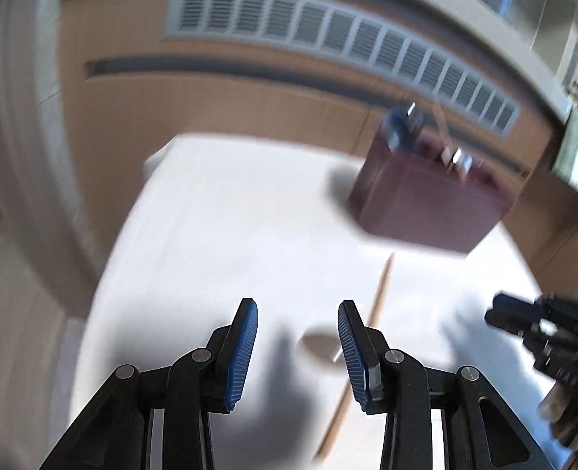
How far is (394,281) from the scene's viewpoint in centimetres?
23.7

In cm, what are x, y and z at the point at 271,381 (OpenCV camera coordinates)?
(-1.2, 9.6, 15.3)

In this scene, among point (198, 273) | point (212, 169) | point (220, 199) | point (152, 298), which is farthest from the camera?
point (212, 169)

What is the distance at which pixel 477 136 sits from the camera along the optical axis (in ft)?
1.150

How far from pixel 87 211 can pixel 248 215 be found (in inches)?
16.57

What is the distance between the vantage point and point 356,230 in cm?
27.4

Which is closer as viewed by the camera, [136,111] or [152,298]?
[152,298]

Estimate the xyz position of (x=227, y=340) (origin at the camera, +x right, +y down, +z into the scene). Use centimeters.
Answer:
(-2.1, 3.7, 8.4)

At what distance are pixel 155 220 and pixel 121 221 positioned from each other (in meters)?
0.317

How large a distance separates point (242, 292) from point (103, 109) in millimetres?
359

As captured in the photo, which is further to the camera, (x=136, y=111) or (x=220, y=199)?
(x=136, y=111)

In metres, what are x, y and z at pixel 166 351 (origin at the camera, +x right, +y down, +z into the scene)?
(-0.083, 0.077, 0.149)

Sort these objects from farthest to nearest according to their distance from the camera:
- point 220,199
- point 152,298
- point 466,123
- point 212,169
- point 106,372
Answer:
point 466,123
point 212,169
point 220,199
point 152,298
point 106,372

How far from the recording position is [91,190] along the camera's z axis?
0.395 metres

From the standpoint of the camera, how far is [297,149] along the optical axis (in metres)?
0.367

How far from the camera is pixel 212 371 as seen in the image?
71mm

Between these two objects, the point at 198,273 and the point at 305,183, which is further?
the point at 305,183

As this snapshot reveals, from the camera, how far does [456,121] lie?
335 mm

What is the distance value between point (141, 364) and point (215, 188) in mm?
191

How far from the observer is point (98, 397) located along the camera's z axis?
4.9cm

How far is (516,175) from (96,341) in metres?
0.720

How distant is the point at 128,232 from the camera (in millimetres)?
206

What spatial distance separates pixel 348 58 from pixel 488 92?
0.250 meters
